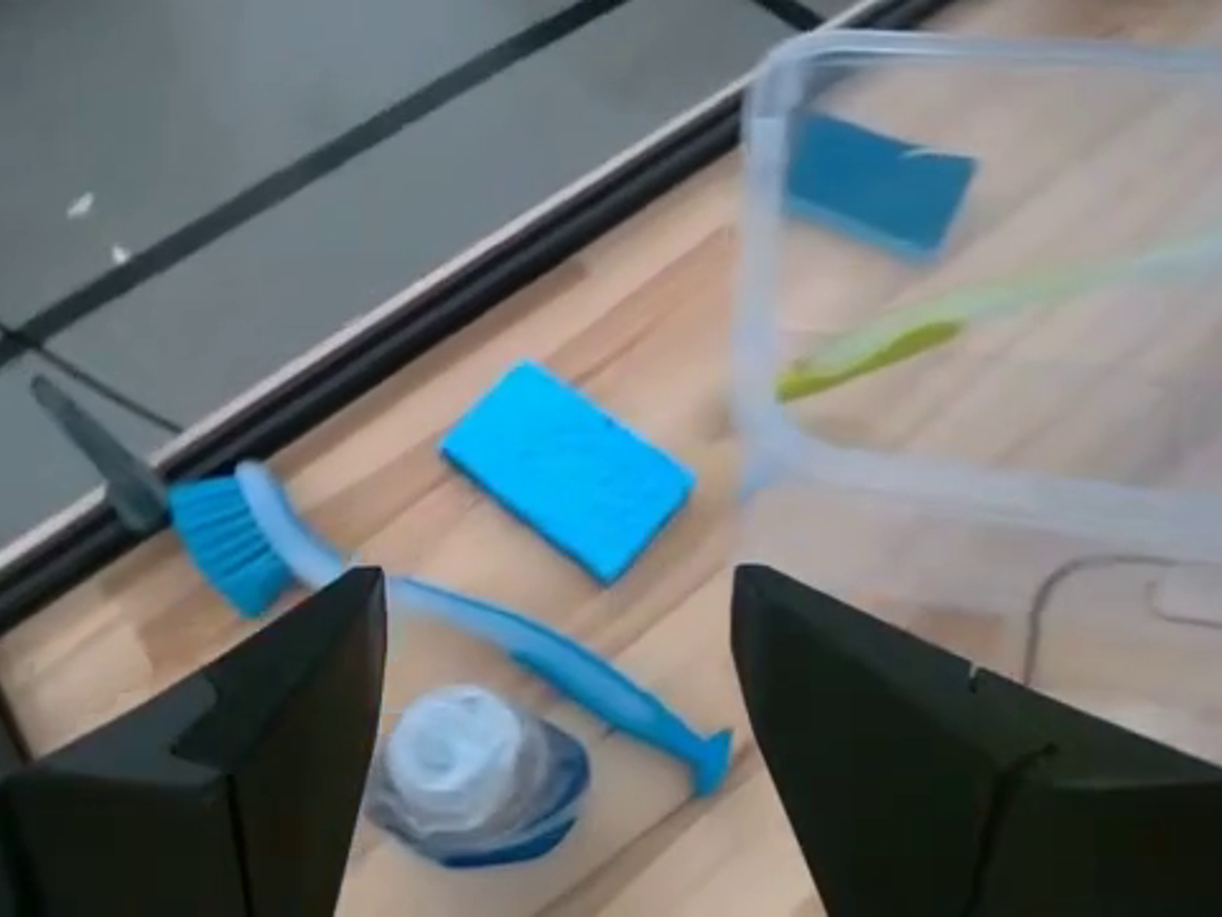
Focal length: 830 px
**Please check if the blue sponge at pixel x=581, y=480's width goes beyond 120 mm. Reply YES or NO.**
NO.

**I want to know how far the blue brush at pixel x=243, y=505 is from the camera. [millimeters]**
363 mm.

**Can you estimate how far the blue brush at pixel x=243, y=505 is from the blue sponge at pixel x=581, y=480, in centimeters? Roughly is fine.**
15 cm.

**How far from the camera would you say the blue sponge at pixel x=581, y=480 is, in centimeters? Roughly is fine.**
38 cm.

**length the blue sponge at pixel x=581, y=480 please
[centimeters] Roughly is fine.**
10 cm.

